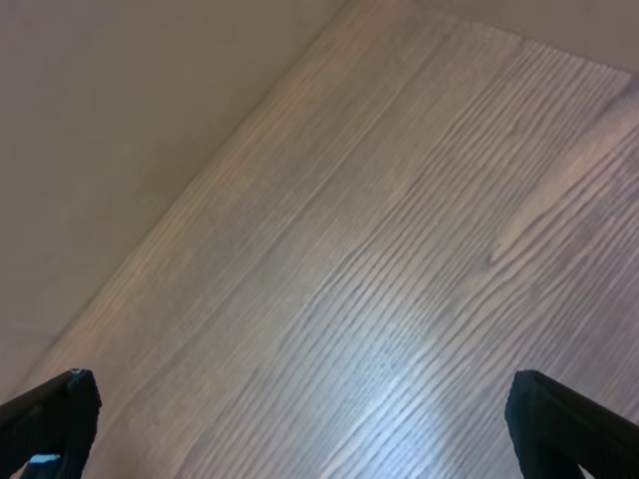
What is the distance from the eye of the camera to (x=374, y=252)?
48.2 cm

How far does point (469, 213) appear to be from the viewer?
46.7cm

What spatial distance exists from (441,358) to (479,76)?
331 mm

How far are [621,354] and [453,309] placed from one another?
0.464 feet

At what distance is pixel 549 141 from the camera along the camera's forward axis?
0.468 m

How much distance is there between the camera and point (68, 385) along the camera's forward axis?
8.4 centimetres

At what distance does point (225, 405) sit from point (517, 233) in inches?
14.13

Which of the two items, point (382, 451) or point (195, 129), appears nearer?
point (382, 451)

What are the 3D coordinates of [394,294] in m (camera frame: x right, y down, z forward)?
(0.079, 0.058, 0.460)

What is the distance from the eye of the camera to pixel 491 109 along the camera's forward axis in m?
0.500

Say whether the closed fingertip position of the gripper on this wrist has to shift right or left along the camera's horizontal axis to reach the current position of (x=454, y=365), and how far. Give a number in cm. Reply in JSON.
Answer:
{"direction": "right", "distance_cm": 13.4}

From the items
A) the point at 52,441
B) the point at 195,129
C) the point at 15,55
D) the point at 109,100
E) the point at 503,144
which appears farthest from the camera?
the point at 195,129

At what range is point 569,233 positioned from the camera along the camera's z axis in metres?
0.431

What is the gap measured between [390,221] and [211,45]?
0.296 meters

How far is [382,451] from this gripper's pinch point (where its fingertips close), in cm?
36.5

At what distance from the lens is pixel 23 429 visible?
0.070m

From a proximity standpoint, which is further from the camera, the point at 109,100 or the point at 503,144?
the point at 503,144

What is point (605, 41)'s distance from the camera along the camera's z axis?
1.521ft

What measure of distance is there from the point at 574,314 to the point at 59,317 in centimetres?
60.4

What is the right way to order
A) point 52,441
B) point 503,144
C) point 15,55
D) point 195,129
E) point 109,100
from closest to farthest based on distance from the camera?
point 52,441 → point 15,55 → point 109,100 → point 503,144 → point 195,129

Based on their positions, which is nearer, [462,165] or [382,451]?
[382,451]

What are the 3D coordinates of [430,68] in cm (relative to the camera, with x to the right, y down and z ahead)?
(13.8, -21.3, 54.4)

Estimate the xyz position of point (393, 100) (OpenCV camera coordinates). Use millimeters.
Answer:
(92, -174, 543)

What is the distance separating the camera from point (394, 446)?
1.351ft

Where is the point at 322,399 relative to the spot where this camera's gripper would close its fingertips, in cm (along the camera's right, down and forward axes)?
(0.8, 13.1, 35.0)

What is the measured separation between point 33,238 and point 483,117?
53.2 cm

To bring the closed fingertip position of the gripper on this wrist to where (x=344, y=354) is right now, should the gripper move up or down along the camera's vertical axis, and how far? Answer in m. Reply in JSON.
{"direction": "down", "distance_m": 0.086}
